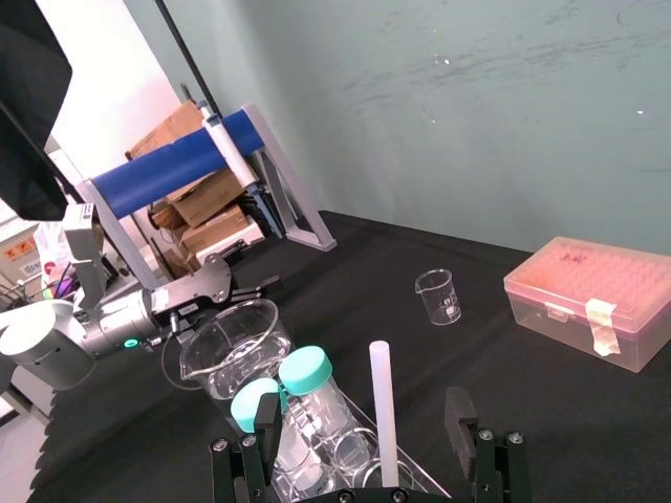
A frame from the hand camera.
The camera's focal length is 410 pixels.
How far does the camera sit from the rod near 383,403? Use cm. No need to be exact. Return JSON. Answer: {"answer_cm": 15}
Tell me the distance from the viewpoint to the spot at pixel 175,79. Use cm. No need to be exact. Return JSON. Answer: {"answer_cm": 234}
please estimate depth for the spot at pixel 116,227
Use cm. No need to be exact. Return JSON. Answer: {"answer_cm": 58}
In this photo, does the spot at pixel 646,136 lie less than 20 centimeters from the point the shot was taken from? Return JSON. Answer: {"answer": false}
I wonder if the spot at pixel 298,247 is further away from the camera than the spot at pixel 562,83. Return JSON. Answer: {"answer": true}
How much more distant from the viewpoint is the spot at pixel 522,191 than the spot at pixel 337,348? Use cm. No need to be exact. Return JSON. Answer: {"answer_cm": 32}
In the actual world, the spot at pixel 562,83 is how far from the rod near 383,403? Use cm. No need to be exact. Return JSON. Answer: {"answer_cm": 67}
